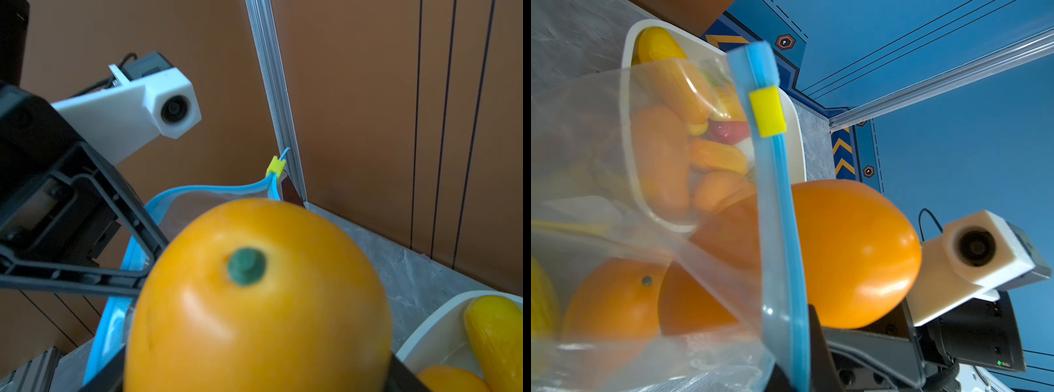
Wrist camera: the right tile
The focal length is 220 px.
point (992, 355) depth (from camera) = 0.157 meters
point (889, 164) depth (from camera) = 0.803 meters
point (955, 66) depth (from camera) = 0.627 meters
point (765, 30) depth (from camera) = 0.457 meters
